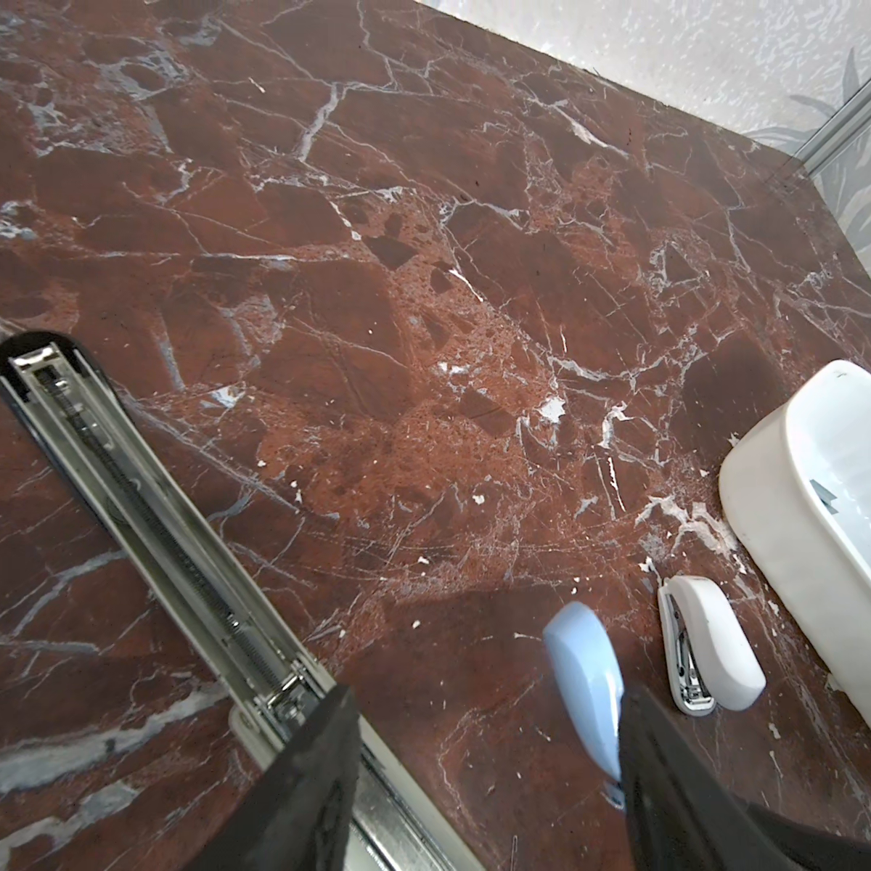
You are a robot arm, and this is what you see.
> If you rotated the image a half turn, which side of the long beige stapler at <146, 491> would the small blue stapler at <586, 678> be on, right or left?
left
> From the camera's view, would pushing the small blue stapler at <586, 678> on its right side make it slide toward the long beige stapler at <146, 491>?
yes
> To make more packing room between the gripper and the small white stapler at <713, 648>, which direction should the small white stapler at <713, 648> be pushed, as seen from the camera, left or right?
right
